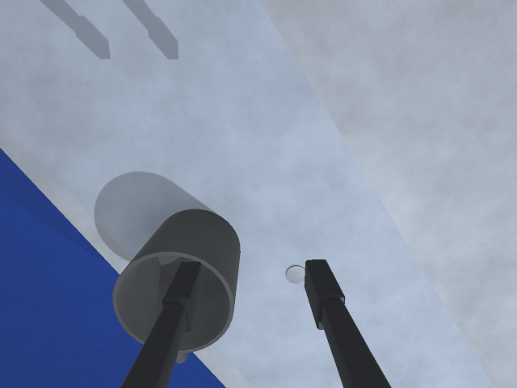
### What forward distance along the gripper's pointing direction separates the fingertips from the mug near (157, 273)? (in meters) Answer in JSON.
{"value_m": 0.157}

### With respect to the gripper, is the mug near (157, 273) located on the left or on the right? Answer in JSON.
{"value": "left"}

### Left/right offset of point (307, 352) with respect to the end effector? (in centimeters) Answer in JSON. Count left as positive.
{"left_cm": -6.2}

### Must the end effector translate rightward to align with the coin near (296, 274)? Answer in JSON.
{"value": true}

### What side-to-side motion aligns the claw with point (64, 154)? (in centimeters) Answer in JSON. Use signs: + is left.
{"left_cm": 17.2}

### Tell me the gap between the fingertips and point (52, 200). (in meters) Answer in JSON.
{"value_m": 0.261}

